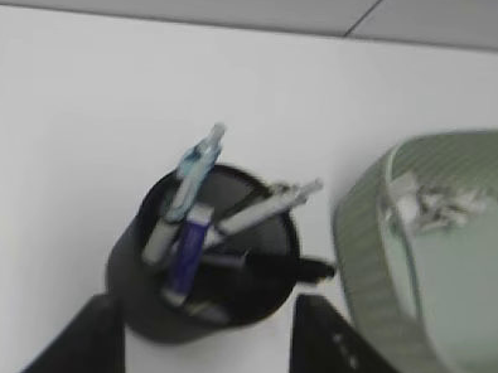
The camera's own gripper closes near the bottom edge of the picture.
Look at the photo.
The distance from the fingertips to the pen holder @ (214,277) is 199 mm.
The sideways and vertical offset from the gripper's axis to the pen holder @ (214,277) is 6 mm right and 89 mm down.
